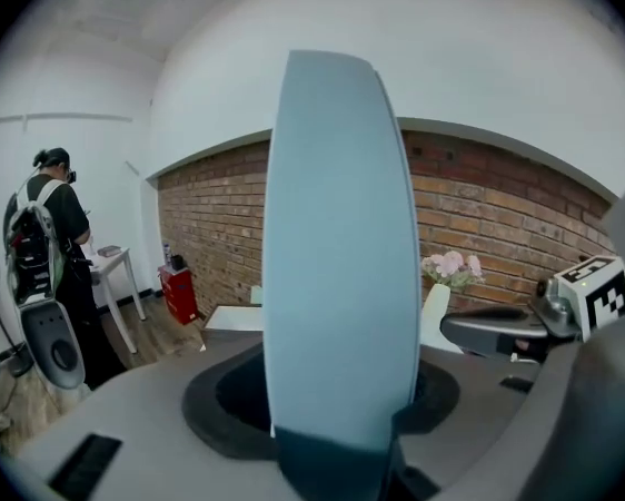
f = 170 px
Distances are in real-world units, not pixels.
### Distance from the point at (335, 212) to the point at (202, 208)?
130.6 cm

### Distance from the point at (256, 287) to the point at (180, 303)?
102.0 cm

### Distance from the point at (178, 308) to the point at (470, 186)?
214.4 cm

